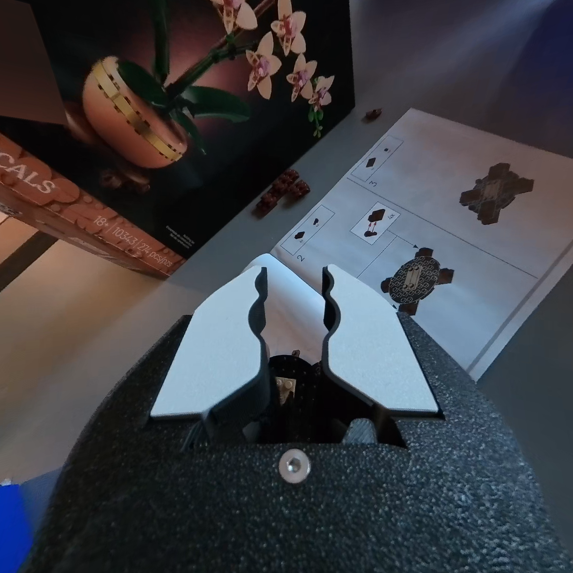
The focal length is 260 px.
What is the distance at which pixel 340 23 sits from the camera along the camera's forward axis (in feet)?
0.659

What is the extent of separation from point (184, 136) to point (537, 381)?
275 mm

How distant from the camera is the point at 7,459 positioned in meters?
0.241

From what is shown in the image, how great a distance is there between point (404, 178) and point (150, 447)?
9.72 inches

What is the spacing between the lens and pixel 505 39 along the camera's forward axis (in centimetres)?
24.3

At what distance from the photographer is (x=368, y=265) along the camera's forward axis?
0.667 ft

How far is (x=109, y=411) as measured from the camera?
65 mm

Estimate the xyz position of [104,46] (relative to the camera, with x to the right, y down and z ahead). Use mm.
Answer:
(-93, -123, 137)

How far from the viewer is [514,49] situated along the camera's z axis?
9.26 inches

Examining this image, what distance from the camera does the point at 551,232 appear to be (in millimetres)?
171

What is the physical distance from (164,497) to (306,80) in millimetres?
270

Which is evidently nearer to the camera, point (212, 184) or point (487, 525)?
point (487, 525)

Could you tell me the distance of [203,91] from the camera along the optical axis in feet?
0.574

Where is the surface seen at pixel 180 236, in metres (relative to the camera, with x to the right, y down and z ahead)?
(-0.096, -0.046, 0.240)

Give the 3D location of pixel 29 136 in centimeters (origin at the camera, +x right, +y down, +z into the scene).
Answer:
(-13.6, -8.0, 14.2)

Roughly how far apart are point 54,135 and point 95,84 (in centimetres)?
3.6

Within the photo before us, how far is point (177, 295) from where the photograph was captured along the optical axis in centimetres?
25.2

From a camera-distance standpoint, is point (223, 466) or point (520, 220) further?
point (520, 220)

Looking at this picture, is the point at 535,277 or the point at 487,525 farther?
the point at 535,277

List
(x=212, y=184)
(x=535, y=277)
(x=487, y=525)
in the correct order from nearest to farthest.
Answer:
(x=487, y=525) < (x=535, y=277) < (x=212, y=184)

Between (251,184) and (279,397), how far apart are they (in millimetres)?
190

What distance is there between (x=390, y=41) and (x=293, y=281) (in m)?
0.307

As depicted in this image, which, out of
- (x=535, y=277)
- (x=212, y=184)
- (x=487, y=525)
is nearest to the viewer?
(x=487, y=525)
